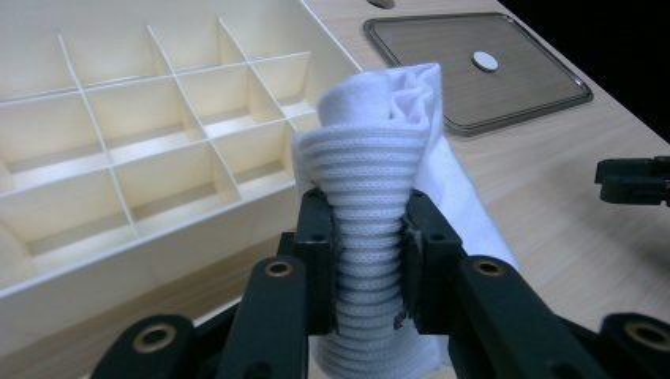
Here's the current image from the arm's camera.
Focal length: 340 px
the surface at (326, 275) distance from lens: 0.08m.
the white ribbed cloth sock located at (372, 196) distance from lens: 0.09m.
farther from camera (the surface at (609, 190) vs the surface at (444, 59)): The surface at (444, 59).
